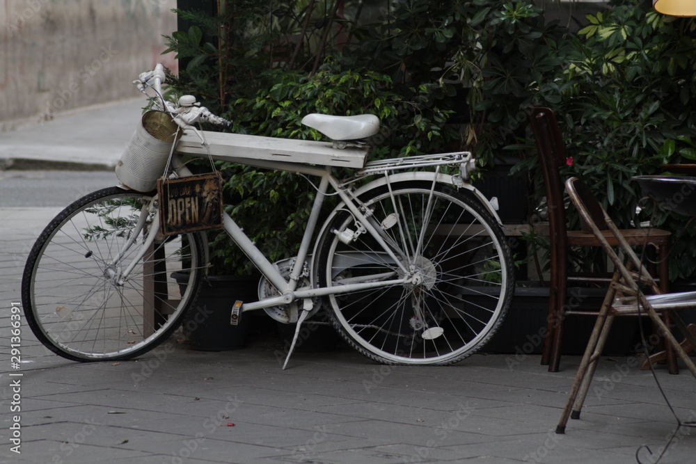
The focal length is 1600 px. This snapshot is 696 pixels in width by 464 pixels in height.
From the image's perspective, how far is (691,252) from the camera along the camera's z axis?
729 cm

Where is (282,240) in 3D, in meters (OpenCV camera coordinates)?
(-0.32, 0.04, 7.71)

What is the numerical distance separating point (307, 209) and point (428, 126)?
788mm

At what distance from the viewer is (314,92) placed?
751 centimetres

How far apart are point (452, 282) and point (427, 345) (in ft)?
1.18

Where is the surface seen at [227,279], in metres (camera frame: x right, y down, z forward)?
(-0.58, 0.23, 7.73)

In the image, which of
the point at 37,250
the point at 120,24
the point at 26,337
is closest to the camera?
the point at 37,250

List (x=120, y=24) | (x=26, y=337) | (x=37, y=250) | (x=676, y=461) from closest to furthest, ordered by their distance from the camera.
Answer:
(x=676, y=461), (x=37, y=250), (x=26, y=337), (x=120, y=24)

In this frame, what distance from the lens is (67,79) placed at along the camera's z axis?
33.0 metres

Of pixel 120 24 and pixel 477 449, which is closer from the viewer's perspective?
pixel 477 449

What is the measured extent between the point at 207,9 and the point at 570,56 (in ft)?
6.09

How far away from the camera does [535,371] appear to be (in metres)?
7.16

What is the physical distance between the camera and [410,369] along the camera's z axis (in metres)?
7.24

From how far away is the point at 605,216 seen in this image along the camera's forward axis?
549 centimetres

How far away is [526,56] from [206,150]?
5.93ft

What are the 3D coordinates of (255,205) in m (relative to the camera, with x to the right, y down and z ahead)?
(-0.45, -0.13, 7.79)

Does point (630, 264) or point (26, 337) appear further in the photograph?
point (26, 337)

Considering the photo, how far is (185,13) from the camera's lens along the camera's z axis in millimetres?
7715

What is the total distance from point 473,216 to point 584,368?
2.11 m

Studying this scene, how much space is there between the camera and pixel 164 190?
6.79m

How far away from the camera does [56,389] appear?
6621mm

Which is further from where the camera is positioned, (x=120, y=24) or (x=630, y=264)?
(x=120, y=24)

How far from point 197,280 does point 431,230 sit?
1.25 metres
